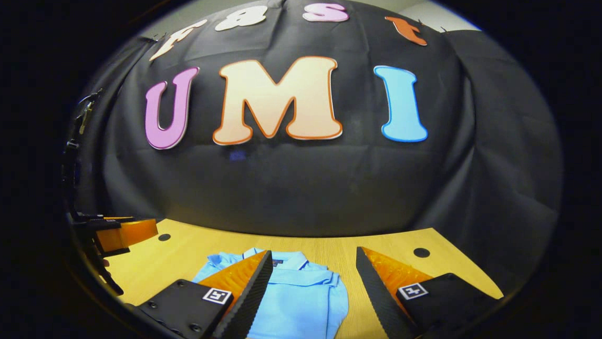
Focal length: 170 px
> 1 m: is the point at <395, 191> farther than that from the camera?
No
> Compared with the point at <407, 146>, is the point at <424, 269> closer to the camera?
Yes
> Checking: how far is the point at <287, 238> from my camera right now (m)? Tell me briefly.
Somewhere near 0.480 m.
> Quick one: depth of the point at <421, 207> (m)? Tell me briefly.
It's 0.474 m away.
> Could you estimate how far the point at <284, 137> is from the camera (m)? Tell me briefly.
I'd say 0.425 m.
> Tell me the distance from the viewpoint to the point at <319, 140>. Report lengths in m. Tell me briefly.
0.427 m or so.
